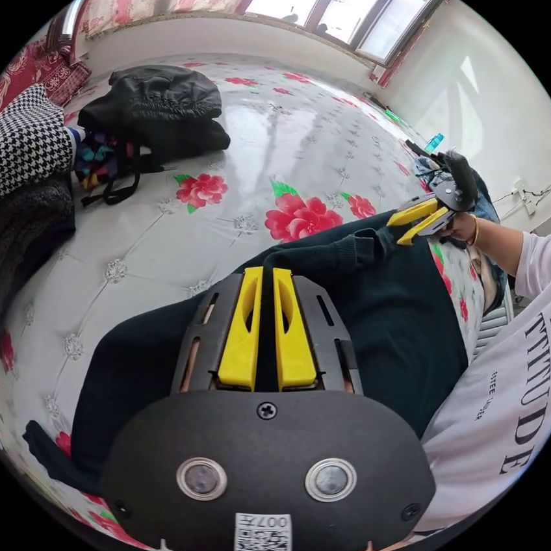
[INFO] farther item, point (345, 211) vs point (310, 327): point (345, 211)
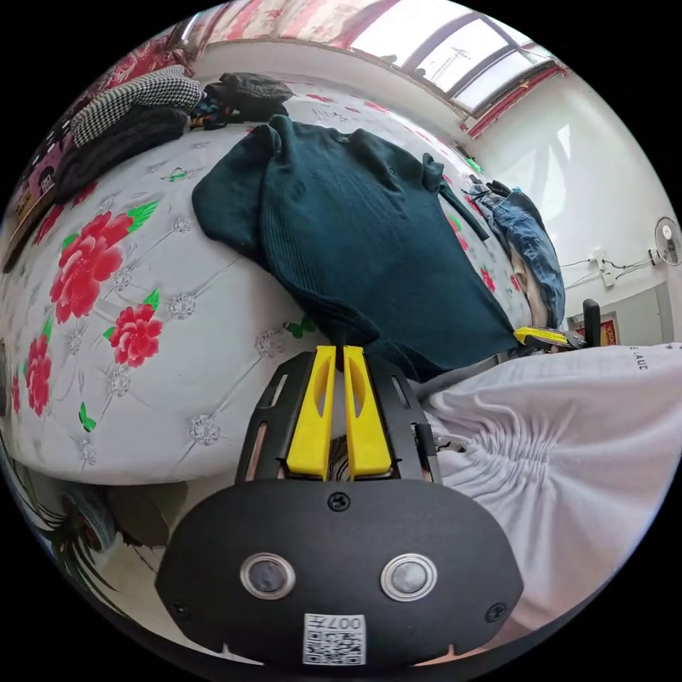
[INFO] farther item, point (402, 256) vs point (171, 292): point (402, 256)
